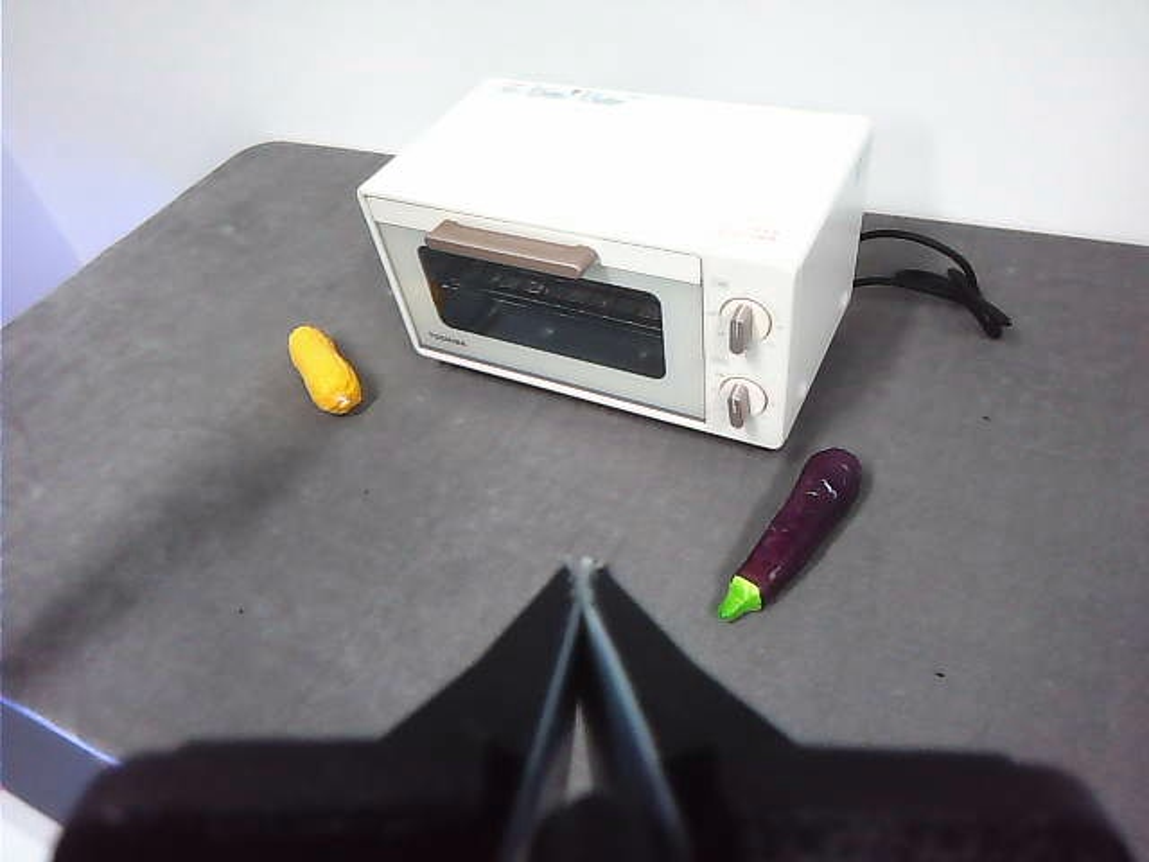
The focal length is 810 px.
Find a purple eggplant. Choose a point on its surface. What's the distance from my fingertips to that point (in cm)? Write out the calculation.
Where the fingertips would meet: at (588, 584), depth ≈ 13.4 cm
Purple eggplant: at (828, 485), depth ≈ 59.6 cm
Forward = object depth - fingertip depth = 59.6 - 13.4 = 46.2 cm
Right of the fingertips ≈ 17.6 cm
Down from the fingertips ≈ 1.6 cm
Total distance = √(forward² + right² + down²) = √(46.2² + 17.6² + 1.6²) = 49.5 cm
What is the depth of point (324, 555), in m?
0.65
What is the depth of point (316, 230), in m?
0.99
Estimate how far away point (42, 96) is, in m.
1.27
